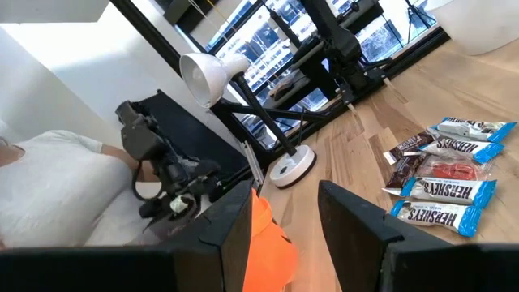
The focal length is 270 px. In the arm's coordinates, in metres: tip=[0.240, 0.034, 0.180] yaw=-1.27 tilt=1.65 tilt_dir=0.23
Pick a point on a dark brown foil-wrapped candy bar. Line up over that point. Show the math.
Dark brown foil-wrapped candy bar: pixel (422, 139)
Where the gripper would land: below the image
Offset right in the image ≈ 0.141 m
Offset up in the image ≈ 0.270 m
Image right, in the arm's axes = (cos(yaw), sin(yaw)) = (cos(-1.27), sin(-1.27)) = (0.296, -0.955)
Image up, in the arm's axes = (-sin(yaw), cos(yaw)) = (0.955, 0.296)
Move = offset right × image right + offset up × image up = 0.141 × (0.296, -0.955) + 0.270 × (0.955, 0.296) = (0.300, -0.055) m
New position = tip + move = (0.240, 0.034) + (0.300, -0.055) = (0.540, -0.021) m
Distance to move = √(0.300² + (-0.055)²) = 0.305 m
Lined up before the move (within 0.02 m)? 0.305 ≥ 0.02, so no
